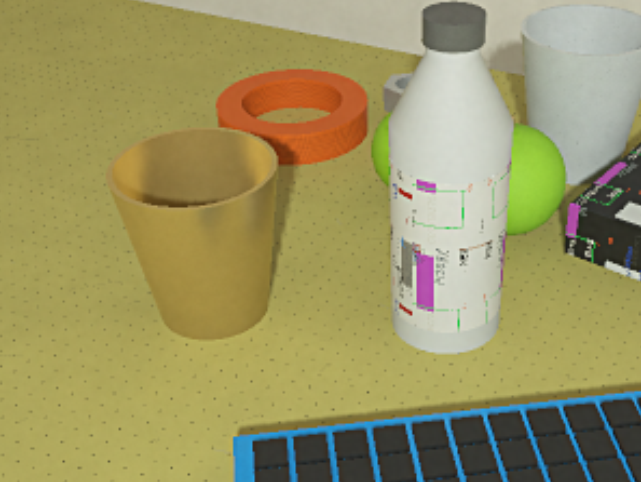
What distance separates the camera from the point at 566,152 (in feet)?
2.141

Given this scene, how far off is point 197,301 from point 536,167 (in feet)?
0.711

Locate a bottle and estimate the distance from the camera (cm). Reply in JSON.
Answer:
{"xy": [449, 189], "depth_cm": 46.7}

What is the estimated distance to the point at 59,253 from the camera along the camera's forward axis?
0.628 metres

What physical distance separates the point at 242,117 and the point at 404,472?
1.195ft

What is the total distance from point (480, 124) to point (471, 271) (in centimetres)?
8.0

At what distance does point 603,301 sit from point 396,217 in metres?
0.147

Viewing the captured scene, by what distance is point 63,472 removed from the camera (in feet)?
1.532

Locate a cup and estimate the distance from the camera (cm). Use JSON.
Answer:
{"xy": [585, 85], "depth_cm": 61.6}

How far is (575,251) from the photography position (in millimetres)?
592

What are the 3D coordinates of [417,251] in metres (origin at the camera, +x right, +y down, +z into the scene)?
(0.050, 0.005, 0.493)

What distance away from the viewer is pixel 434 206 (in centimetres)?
47.4

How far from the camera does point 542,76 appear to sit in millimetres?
631

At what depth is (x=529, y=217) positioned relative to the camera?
58.6cm

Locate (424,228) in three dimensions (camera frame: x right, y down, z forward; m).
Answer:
(0.052, -0.007, 0.483)

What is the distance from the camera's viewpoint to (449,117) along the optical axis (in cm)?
45.4
